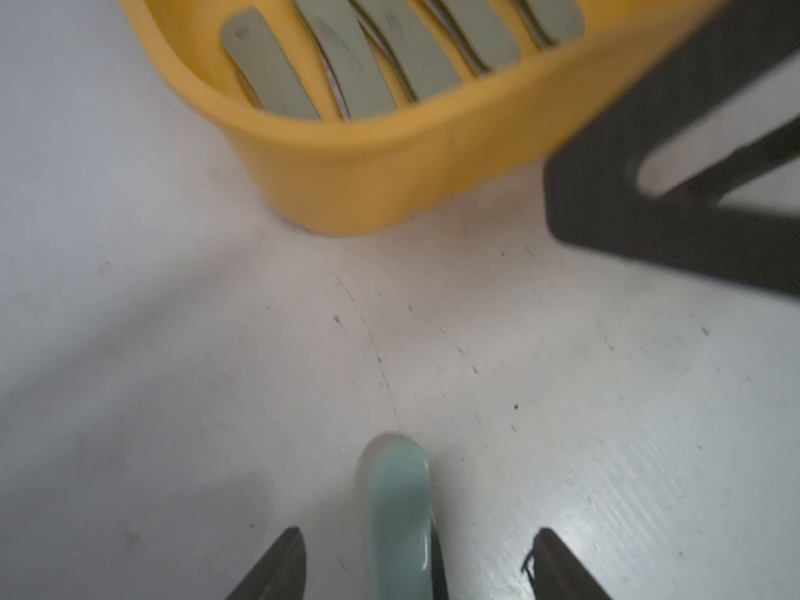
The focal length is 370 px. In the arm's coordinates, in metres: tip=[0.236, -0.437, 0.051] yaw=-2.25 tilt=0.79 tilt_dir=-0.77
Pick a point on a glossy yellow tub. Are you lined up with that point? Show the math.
Glossy yellow tub: at (343, 178)
Where the gripper would land, going straight down: (395, 522)
Offset right in the image: about -0.019 m
Offset up in the image: about 0.092 m
Image right, in the arm's axes = (cos(yaw), sin(yaw)) = (cos(-2.25), sin(-2.25)) = (-0.628, -0.778)
Image up, in the arm's axes = (-sin(yaw), cos(yaw)) = (0.778, -0.628)
Move = offset right * image right + offset up * image up = -0.019 * (-0.628, -0.778) + 0.092 * (0.778, -0.628) = (0.084, -0.043) m
New position = tip + move = (0.236, -0.437) + (0.084, -0.043) = (0.320, -0.480) m
Distance to move = sqrt(0.084^2 + (-0.043)^2) = 0.094 m
Lined up (within 0.02 m)? 0.094 >= 0.02, so no
